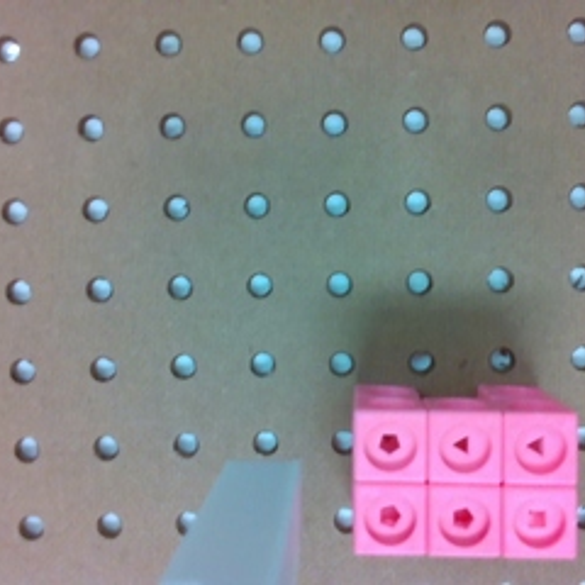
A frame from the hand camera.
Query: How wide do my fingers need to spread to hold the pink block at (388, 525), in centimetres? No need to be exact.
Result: 2 cm
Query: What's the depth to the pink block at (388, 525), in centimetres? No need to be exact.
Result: 20 cm
